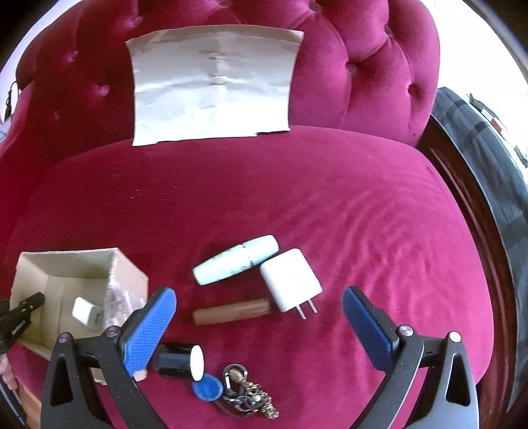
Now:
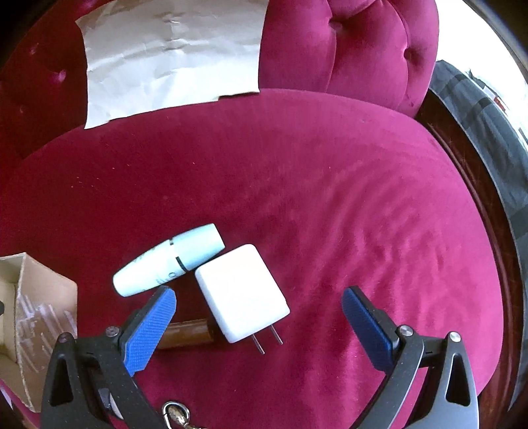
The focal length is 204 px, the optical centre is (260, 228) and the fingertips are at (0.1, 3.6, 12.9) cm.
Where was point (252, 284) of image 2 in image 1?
[299, 272]
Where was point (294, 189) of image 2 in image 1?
[320, 213]
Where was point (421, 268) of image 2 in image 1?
[411, 270]
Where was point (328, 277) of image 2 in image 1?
[344, 272]
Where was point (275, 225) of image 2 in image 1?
[308, 236]
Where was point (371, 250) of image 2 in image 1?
[372, 256]
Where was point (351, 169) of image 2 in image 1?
[360, 198]
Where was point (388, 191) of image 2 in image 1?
[387, 214]
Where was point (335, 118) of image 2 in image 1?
[349, 155]
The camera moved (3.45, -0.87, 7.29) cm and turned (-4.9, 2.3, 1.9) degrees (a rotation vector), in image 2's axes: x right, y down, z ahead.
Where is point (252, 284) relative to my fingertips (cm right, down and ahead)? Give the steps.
Match in image 1: (299, 272)
Lens distortion: small
With the camera's turn undone = (299, 272) rotated by (4.9, -2.3, -1.9) degrees = (291, 253)
Shift in x = 291 - 252 = 39 px
Pixels from centre = 291 - 260 = 31 px
Depth = (focal length * move right - pixels from centre * move ahead) / shift = (204 * 3.45 - 31 * 7.29) / 39 = (703.8 - 225.99) / 39 = 477.81 / 39 = 12.3 cm
Right of the camera = (x - centre x) * depth / focal length = (252 - 260) * 12.3 / 204 = -0.5 cm
Down from the camera = (y - centre y) * depth / focal length = (284 - 228) * 12.3 / 204 = 3.4 cm
From the fingertips = (right, down, depth) - fingertips = (-0.5, 3.4, 12.3) - (0.1, 3.6, 12.9) = (-0.6, -0.2, -0.6) cm
Between the fingers? yes
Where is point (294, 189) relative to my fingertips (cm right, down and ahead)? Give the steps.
Match in image 1: (320, 213)
Lens distortion: too large to triangulate
Estimated depth ≈ 17.6 cm
Right of the camera ≈ 3.0 cm
Down from the camera ≈ -3.5 cm
From the fingertips = (right, down, depth) - fingertips = (3.0, -3.5, 17.6) - (0.1, 3.6, 12.9) = (2.9, -7.1, 4.7) cm
Between the fingers? no
